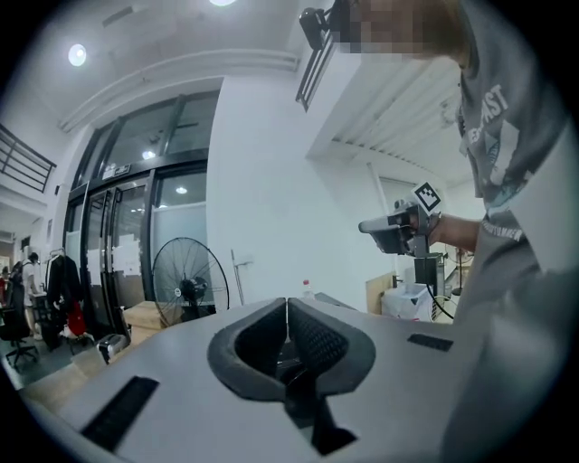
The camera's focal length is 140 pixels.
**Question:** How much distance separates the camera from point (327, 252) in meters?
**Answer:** 1.45 m

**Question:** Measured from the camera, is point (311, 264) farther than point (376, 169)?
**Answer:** no

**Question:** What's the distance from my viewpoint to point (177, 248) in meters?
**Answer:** 1.34 m

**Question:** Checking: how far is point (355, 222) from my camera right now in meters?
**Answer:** 1.60 m

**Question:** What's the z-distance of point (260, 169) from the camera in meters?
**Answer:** 1.42 m

